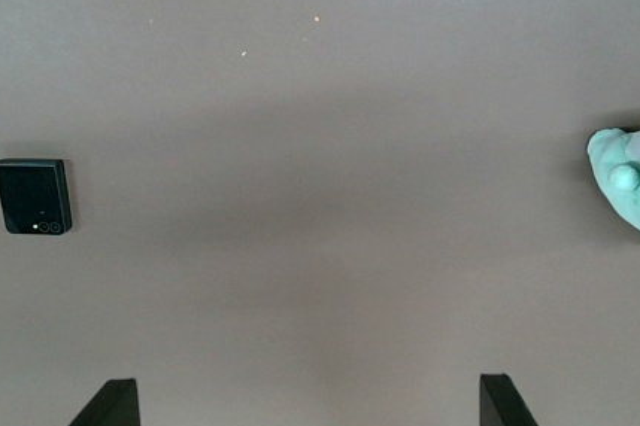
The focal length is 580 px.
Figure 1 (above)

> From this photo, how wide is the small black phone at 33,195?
About 0.076 m
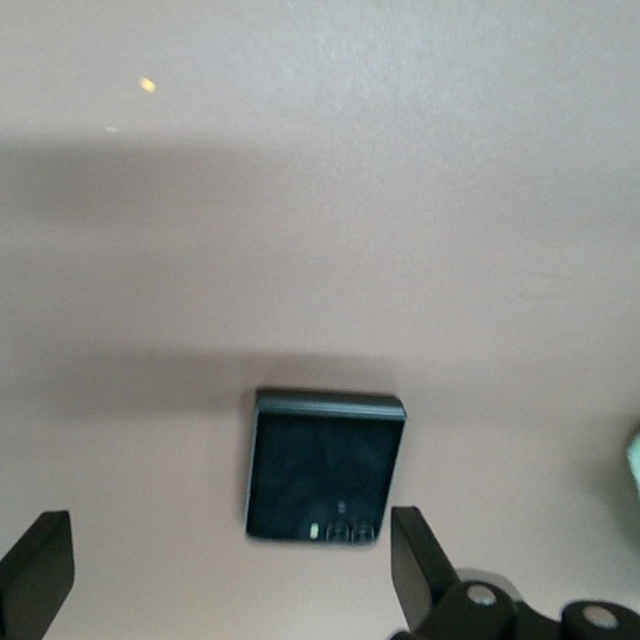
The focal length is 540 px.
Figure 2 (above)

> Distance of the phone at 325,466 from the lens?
About 0.263 m
